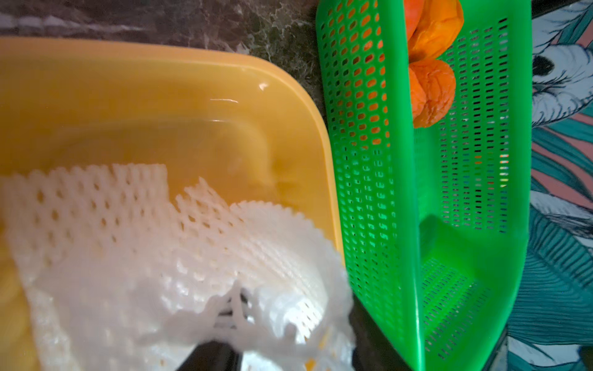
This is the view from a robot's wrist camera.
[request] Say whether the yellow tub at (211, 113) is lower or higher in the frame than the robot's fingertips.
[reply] higher
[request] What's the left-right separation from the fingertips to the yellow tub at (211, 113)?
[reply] 54 mm left
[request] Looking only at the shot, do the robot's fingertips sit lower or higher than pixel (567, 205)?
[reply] lower
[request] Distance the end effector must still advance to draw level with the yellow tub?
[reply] 82 mm
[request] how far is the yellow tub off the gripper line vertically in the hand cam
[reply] 62 mm up
